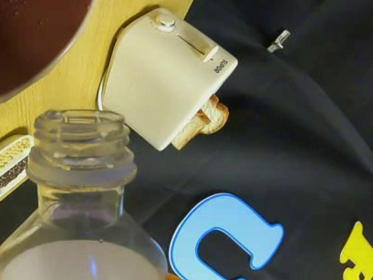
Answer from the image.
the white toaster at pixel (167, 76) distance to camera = 15.4 in
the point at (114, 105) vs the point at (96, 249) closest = the point at (96, 249)
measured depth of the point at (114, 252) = 3.5 in
